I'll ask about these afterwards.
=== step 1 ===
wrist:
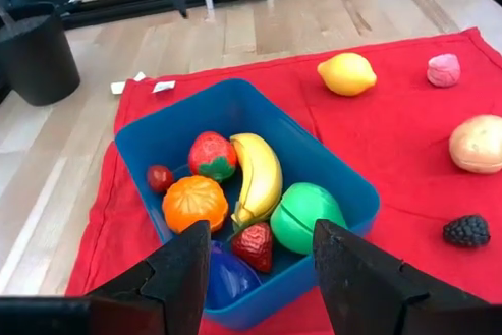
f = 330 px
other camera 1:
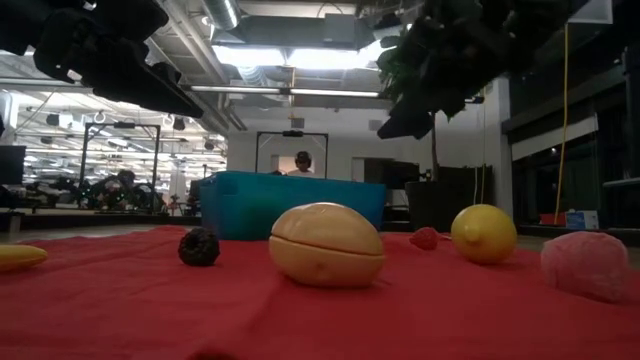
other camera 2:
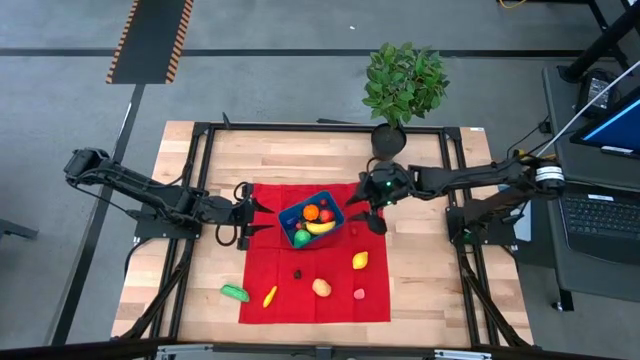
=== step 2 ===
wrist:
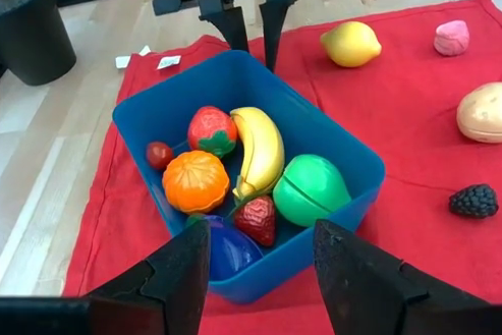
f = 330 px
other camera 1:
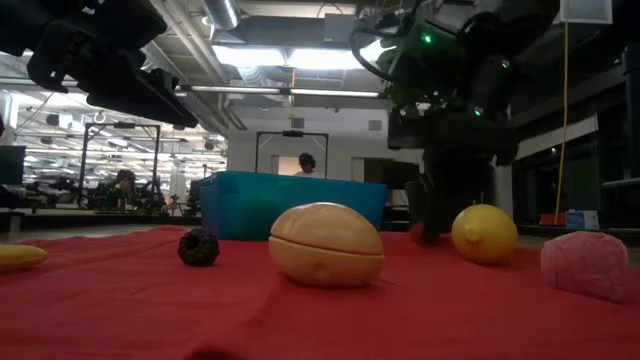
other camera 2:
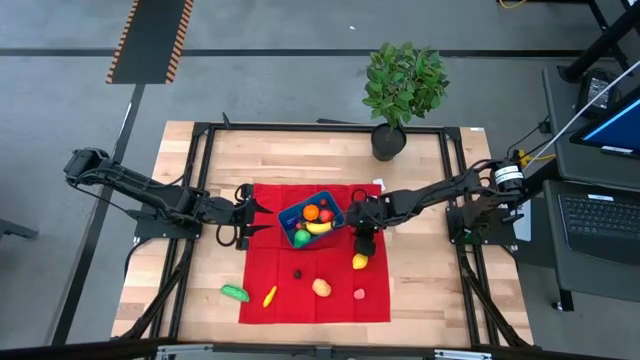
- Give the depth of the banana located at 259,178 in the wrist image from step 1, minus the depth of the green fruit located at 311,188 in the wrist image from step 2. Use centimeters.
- 5.3 centimetres
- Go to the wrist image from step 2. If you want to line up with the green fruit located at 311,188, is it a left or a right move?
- Right
